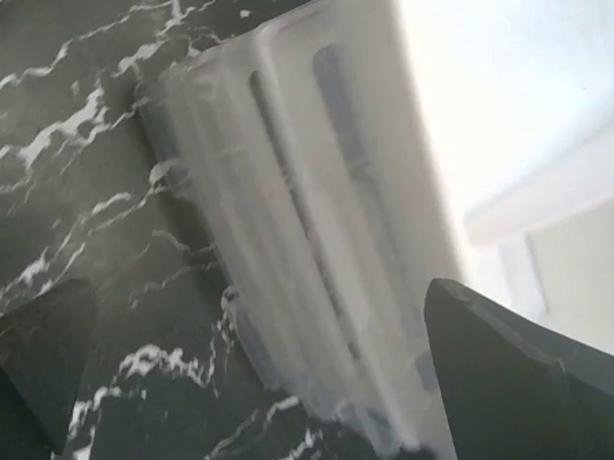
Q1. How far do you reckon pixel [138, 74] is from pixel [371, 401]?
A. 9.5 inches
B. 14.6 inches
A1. A.

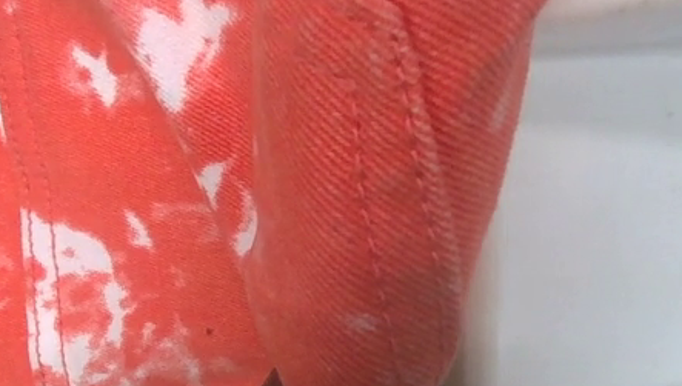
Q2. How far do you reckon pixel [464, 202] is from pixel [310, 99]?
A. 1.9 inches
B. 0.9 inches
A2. B.

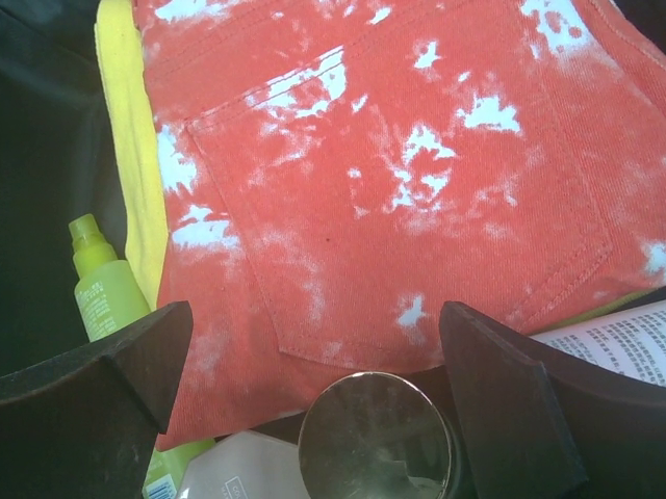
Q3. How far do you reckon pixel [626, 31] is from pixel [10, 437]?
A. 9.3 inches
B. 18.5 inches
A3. A.

